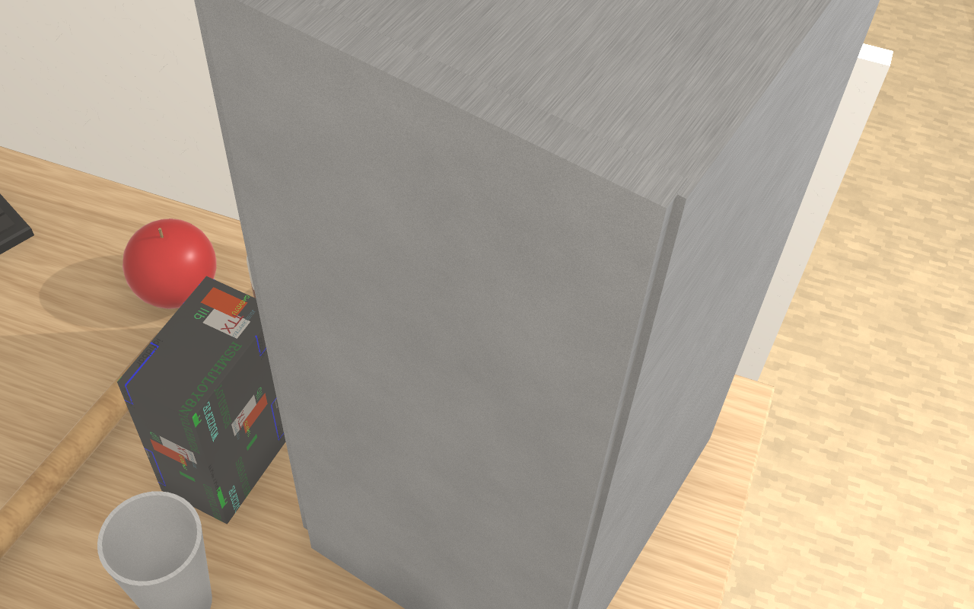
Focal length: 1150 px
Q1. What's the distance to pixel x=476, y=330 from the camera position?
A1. Its depth is about 20.3 inches.

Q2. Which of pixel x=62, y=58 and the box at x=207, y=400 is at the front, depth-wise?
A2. It looks like the box at x=207, y=400 is nearer.

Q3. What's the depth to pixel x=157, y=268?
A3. Its depth is about 37.4 inches.

